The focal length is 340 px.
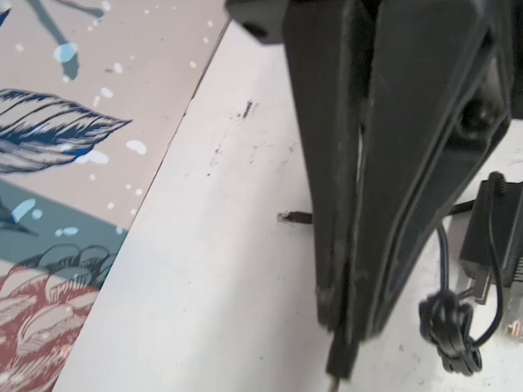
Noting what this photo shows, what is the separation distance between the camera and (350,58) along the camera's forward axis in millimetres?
78

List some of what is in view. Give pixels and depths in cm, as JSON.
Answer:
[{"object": "adapter block", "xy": [499, 223], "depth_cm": 17.8}]

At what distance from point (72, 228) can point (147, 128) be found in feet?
0.559

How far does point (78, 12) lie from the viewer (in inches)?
20.01

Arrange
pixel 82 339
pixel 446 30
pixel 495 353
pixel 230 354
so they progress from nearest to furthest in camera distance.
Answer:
pixel 446 30
pixel 495 353
pixel 230 354
pixel 82 339

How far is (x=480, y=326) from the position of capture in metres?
0.179

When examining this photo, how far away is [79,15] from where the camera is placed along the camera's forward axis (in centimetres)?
50.9

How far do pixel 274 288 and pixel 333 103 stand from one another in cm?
23.3

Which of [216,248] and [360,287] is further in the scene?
[216,248]

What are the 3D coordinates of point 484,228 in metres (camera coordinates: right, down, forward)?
(0.132, 0.018, 0.182)

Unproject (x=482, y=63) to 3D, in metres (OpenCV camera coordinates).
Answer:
(0.044, -0.025, 0.064)

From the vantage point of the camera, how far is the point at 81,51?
51.3 cm

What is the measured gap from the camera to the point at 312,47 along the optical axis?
0.273 feet

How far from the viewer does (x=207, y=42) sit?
2.060 feet

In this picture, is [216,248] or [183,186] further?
[183,186]

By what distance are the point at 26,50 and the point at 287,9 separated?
0.495 metres

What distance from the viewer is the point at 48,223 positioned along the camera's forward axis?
48.7cm

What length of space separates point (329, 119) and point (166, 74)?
55.1cm
